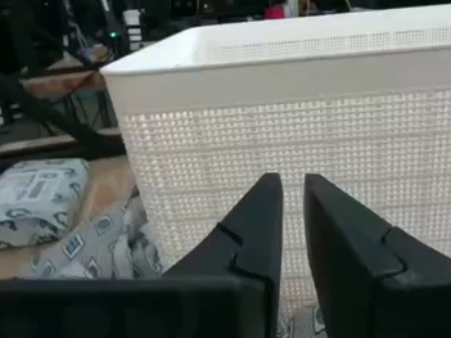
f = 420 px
- Give the depth of the tub at (432, 140) relative to the camera.
(A) 9 inches
(B) 19 inches
- A
- Does the tub at (432, 140) sit on the left-hand side of the gripper in this picture?
(A) No
(B) Yes
- A
